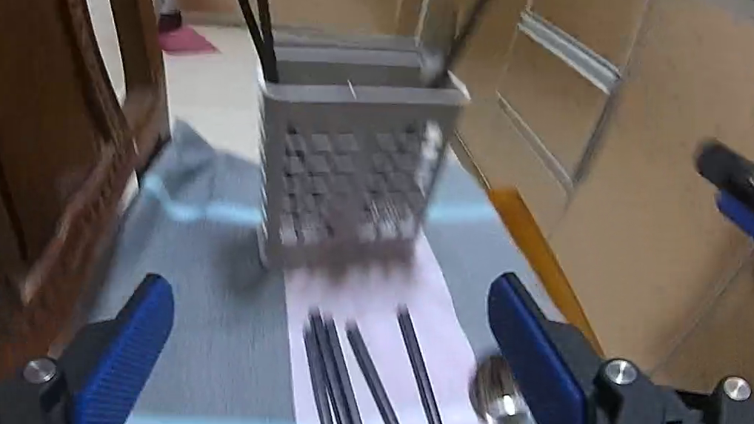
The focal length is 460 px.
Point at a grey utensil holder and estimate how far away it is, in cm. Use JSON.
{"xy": [353, 125], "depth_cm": 30.1}
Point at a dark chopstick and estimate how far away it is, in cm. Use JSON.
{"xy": [312, 346], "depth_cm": 29.9}
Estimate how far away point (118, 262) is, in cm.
32.3
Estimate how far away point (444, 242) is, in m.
0.403
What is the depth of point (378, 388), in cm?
27.3
